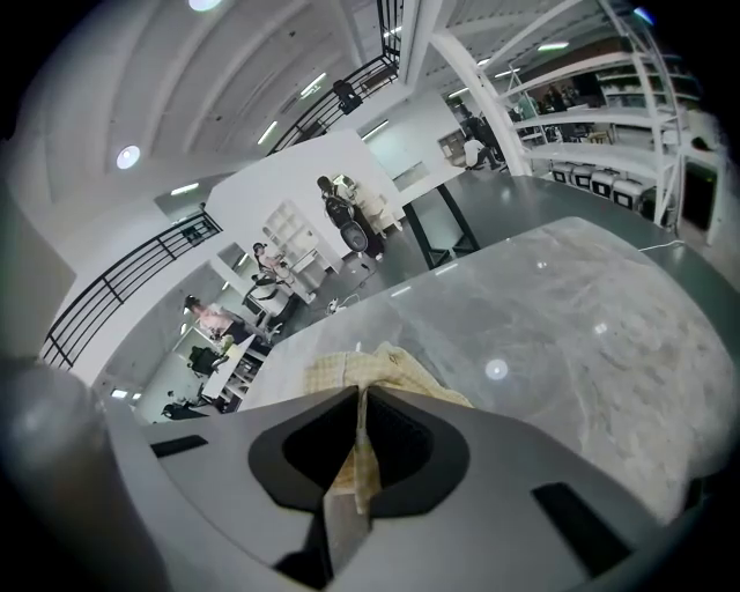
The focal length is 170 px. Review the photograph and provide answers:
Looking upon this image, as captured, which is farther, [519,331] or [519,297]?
[519,297]

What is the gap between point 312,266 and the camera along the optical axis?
3.91 m

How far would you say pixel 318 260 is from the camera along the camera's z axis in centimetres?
406.9

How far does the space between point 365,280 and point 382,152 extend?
4.42 meters

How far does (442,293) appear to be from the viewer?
322 millimetres

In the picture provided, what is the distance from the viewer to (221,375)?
1.19m

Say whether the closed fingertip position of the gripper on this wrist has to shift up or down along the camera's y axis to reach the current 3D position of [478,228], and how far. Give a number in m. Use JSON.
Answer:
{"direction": "up", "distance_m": 0.843}

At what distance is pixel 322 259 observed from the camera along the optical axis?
160.26 inches

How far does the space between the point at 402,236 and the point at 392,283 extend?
4.084 feet

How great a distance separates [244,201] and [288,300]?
2.49 m

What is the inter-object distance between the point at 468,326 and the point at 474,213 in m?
2.35

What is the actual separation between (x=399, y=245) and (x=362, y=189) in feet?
4.76

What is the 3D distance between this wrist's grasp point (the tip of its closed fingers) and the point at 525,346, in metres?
0.21

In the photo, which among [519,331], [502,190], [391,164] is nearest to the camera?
[519,331]

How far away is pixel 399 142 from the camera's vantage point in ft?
12.92

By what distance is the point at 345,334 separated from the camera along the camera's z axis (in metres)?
0.45

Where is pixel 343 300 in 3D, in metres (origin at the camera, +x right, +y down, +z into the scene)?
(-0.304, -0.016, 2.487)

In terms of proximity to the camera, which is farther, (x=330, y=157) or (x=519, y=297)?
(x=330, y=157)

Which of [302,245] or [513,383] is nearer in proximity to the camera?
[513,383]

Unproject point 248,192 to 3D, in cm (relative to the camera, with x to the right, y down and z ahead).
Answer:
(-254.4, -236.8, 300.6)

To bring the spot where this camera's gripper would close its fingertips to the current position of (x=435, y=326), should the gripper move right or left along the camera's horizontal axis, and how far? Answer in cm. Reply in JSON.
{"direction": "right", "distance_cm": 12.5}

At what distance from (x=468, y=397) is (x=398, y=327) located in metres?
0.18

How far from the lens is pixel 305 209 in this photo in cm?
326.9

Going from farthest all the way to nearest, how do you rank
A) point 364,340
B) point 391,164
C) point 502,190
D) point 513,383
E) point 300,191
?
point 391,164
point 300,191
point 502,190
point 364,340
point 513,383

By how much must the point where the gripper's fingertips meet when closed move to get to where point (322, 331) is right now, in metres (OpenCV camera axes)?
(-0.131, 0.043, 0.437)

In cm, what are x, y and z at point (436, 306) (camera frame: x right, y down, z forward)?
(13.2, 1.1, 30.9)

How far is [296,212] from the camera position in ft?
10.66
